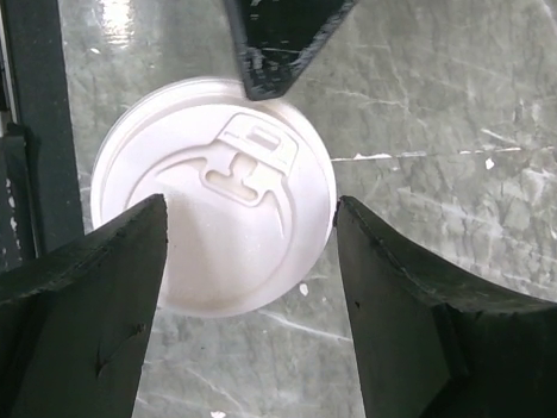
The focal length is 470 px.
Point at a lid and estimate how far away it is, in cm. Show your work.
Pixel: (241, 168)
Endpoints: (141, 101), (294, 285)
Size in pixels = √((294 - 141)² + (285 - 101)²) = 239 px
Actual size ≈ 8.2 cm
Distance = focal length × actual size / size in pixels = 470 × 8.2 / 239 = 16.1 cm
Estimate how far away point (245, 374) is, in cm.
31.1
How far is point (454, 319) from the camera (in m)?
0.054
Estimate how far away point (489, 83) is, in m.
0.288
